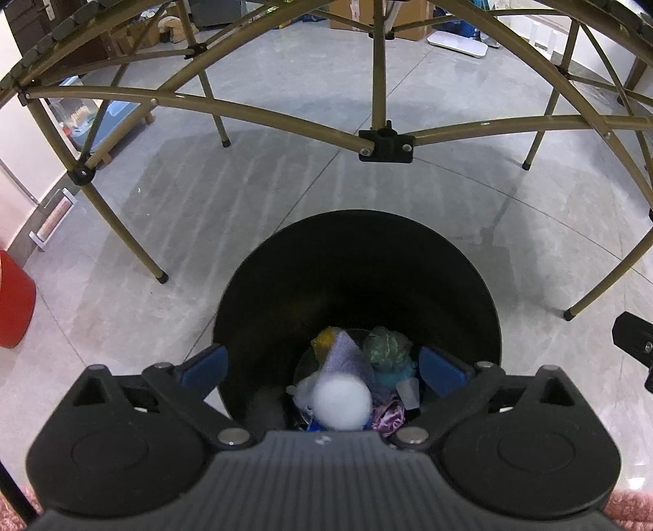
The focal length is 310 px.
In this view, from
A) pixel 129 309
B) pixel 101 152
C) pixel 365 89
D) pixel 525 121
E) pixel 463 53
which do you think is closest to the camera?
pixel 525 121

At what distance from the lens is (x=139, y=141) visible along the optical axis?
0.874 meters

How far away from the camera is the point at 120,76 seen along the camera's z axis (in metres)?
0.335

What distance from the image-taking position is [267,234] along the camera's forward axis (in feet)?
2.000

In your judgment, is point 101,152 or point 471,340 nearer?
point 471,340

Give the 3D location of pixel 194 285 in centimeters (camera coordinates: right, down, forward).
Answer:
(-25.6, 2.5, 56.5)

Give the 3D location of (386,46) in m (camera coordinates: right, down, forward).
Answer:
(0.290, -1.059, 1.126)

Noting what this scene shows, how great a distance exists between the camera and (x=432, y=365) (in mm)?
120

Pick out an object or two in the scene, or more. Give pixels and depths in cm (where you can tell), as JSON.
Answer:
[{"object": "blurred white ball", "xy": [340, 402]}, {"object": "black bin", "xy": [261, 285], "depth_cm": 27.9}]

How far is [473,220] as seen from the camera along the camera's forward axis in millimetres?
593

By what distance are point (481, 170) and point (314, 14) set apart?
532 mm

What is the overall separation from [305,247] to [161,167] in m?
0.728

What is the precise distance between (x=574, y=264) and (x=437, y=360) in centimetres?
66.1

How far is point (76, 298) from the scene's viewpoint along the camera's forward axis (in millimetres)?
573

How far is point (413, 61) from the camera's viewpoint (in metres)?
1.023

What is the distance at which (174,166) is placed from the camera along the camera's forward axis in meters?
0.761

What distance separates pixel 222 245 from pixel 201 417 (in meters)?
0.577

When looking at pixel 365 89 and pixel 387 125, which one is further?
pixel 365 89
